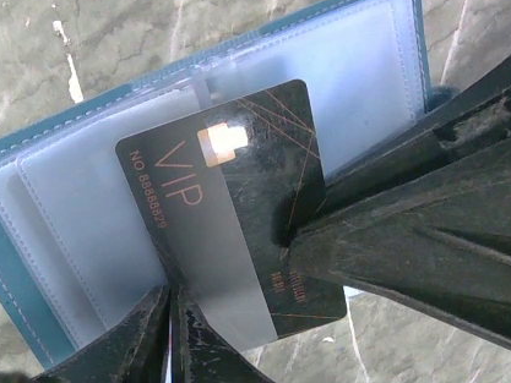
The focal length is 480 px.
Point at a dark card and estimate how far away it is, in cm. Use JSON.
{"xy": [226, 193], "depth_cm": 13.8}
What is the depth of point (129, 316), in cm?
11.6
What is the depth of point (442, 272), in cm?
12.7
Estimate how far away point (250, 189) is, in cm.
13.8
